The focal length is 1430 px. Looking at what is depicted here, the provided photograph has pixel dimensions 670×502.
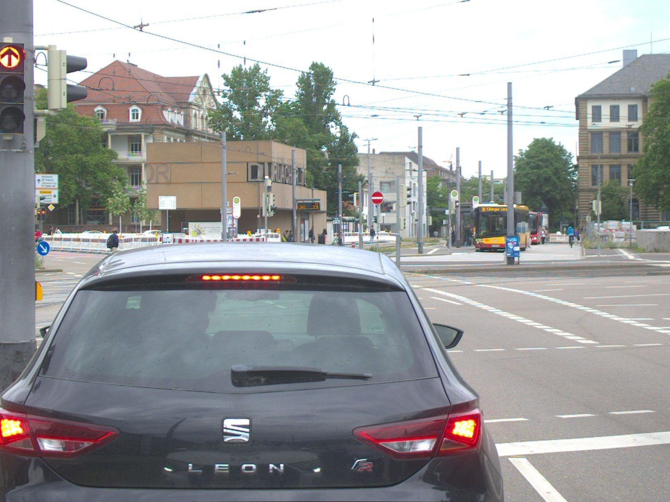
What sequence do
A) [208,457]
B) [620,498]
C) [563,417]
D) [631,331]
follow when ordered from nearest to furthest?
[208,457] < [620,498] < [563,417] < [631,331]

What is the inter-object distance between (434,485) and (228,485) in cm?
61

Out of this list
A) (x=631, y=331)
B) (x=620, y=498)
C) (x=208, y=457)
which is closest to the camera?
(x=208, y=457)

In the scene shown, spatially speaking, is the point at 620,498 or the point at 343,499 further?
the point at 620,498

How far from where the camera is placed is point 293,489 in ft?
13.7

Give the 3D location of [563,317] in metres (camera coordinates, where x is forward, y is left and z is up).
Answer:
(25.91, -4.11, -1.19)

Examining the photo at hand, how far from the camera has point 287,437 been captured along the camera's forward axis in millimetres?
4212

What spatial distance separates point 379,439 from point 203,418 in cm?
53

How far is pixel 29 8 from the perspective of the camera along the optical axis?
12854mm

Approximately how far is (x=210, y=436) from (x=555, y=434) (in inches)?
281

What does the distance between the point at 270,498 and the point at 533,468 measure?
5.44 metres

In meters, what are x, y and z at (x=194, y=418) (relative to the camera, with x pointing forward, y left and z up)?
(4.17, 0.41, -0.49)

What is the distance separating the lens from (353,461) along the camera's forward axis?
13.8 ft

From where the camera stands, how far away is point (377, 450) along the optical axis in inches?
170

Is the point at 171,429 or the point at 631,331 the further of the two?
the point at 631,331

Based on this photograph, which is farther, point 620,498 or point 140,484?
point 620,498

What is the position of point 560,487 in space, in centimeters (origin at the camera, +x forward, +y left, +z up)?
(880, -137, -143)

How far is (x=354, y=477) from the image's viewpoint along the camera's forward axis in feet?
14.0

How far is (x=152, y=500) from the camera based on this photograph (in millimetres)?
4168

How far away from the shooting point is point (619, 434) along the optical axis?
1107cm

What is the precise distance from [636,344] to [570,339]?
1126mm

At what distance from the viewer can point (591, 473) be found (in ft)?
30.6

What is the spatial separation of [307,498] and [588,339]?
17554 millimetres
